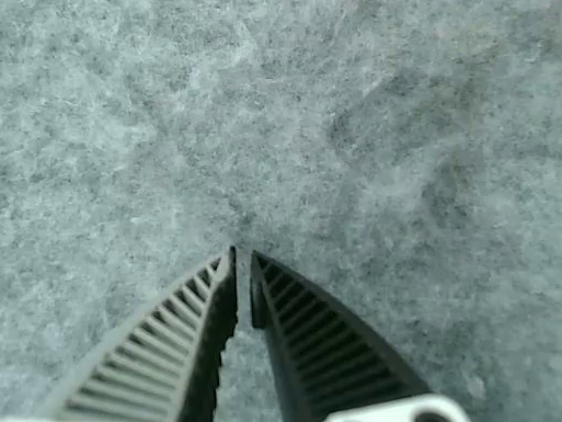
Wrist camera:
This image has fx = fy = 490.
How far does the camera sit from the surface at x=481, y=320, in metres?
0.137
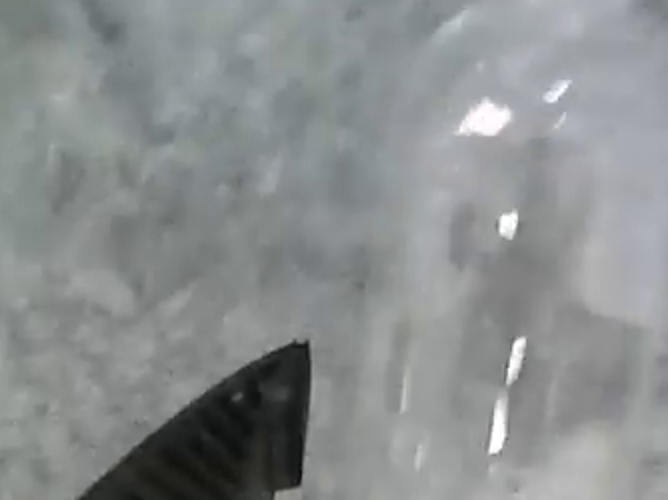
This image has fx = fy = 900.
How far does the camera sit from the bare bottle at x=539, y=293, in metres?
0.150
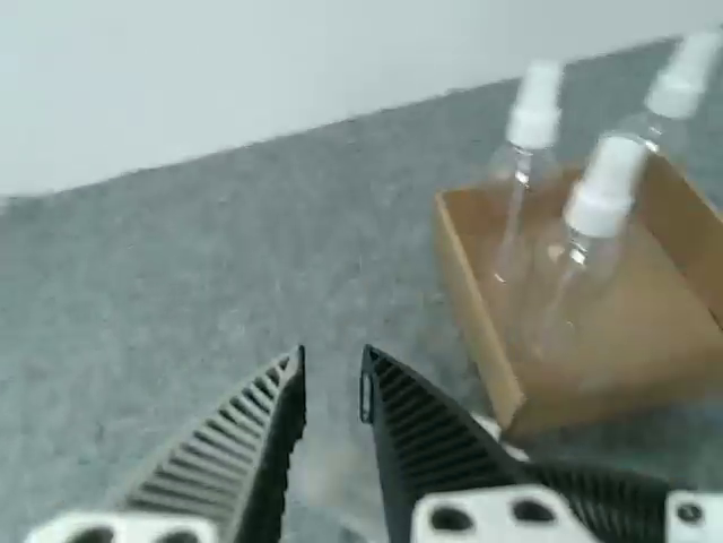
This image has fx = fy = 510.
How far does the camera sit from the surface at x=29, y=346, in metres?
0.380
